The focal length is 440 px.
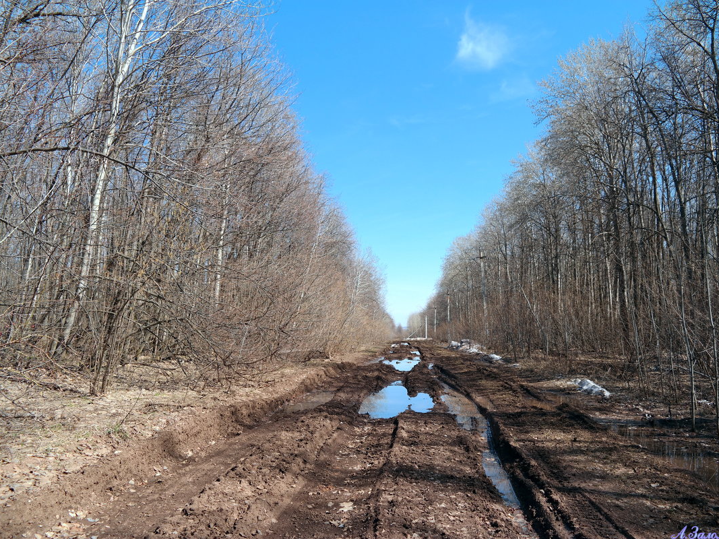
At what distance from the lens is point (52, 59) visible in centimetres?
742

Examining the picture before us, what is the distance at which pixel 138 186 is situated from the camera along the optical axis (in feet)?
32.3

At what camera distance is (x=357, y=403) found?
1163cm

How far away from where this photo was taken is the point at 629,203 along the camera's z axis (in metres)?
12.3

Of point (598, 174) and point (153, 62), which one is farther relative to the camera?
point (598, 174)

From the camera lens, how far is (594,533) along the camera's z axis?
4.01m

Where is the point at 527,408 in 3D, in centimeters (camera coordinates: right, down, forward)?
(396, 328, 1034)

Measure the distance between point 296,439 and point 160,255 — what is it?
452 cm

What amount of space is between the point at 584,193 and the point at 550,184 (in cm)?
895

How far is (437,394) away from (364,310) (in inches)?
907

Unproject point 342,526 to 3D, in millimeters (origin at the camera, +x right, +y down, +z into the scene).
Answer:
(-164, 2516, 4310)

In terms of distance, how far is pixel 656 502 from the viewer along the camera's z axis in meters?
4.72

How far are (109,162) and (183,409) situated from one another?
500 cm

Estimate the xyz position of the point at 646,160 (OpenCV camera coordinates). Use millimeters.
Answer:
(9130, -3479, 13922)

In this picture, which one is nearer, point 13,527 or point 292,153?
point 13,527

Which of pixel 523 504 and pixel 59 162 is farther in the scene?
pixel 59 162

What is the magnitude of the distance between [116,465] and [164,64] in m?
8.25

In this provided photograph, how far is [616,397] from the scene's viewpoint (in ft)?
36.9

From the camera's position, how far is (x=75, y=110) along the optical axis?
392 inches

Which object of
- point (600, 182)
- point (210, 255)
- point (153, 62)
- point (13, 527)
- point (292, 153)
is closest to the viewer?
point (13, 527)

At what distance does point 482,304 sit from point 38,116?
120ft

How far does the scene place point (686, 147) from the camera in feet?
43.6

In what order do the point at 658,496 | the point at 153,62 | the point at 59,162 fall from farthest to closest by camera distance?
the point at 153,62 → the point at 59,162 → the point at 658,496
